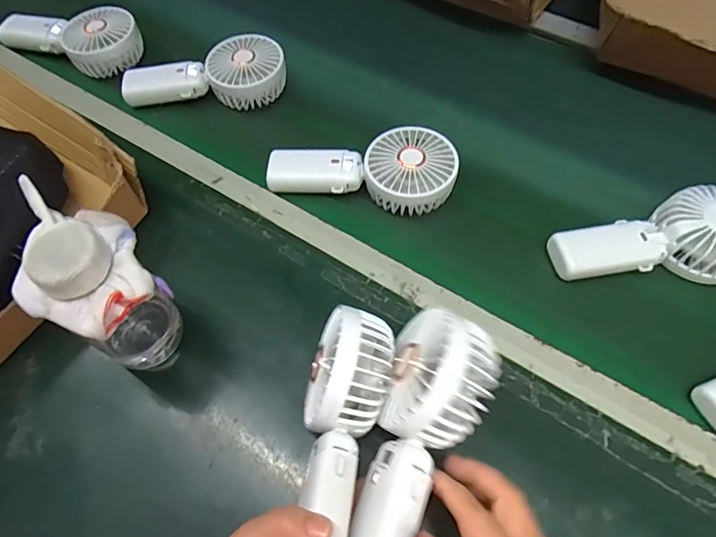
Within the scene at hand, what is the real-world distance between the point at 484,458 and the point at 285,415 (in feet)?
0.49

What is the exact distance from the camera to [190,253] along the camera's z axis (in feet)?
1.37

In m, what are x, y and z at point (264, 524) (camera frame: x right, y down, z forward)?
(-0.052, 0.140, 0.250)

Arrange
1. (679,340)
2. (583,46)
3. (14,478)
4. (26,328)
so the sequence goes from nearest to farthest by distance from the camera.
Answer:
1. (14,478)
2. (26,328)
3. (679,340)
4. (583,46)

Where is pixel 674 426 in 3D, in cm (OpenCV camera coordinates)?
(24.3, 12.2, 38.1)

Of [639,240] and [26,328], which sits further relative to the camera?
[639,240]

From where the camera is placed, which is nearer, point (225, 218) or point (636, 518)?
point (636, 518)

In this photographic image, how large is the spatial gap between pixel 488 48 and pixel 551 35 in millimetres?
78

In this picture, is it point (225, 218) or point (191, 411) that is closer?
point (191, 411)

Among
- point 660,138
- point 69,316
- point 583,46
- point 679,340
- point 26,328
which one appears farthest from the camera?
point 583,46

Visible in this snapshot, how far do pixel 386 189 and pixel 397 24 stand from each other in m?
0.37

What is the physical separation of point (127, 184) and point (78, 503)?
258 millimetres

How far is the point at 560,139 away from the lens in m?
0.54

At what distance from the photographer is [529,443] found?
0.36 metres

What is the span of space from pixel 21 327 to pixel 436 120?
0.46 meters

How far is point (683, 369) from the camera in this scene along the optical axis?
0.40 metres

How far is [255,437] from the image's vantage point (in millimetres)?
352

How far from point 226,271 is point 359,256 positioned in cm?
12.4

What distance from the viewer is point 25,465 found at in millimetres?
329

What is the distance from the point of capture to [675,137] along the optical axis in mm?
548

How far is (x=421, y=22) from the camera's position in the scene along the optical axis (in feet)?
2.15

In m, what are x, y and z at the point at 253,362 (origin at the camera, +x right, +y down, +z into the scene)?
(-0.088, 0.078, 0.380)

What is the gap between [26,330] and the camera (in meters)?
0.36
